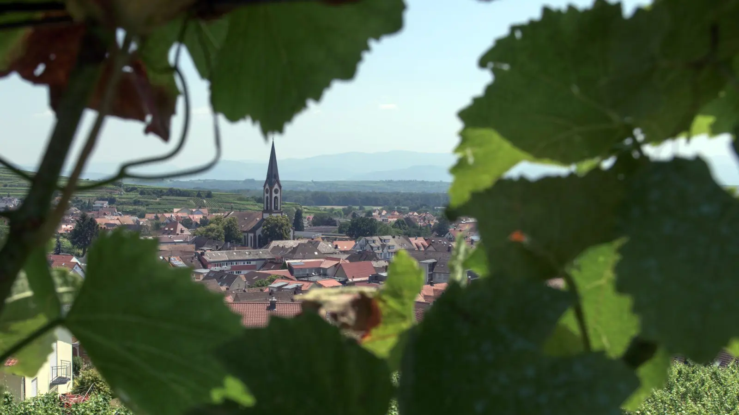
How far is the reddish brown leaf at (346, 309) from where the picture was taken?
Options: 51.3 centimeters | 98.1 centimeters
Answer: 51.3 centimeters
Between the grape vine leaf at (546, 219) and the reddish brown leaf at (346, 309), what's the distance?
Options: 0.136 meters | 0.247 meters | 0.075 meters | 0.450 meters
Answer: 0.136 meters
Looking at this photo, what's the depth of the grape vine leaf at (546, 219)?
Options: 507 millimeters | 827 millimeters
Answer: 507 millimeters
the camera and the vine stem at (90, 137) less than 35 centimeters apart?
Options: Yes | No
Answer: No
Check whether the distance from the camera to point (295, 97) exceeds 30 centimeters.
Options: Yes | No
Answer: Yes
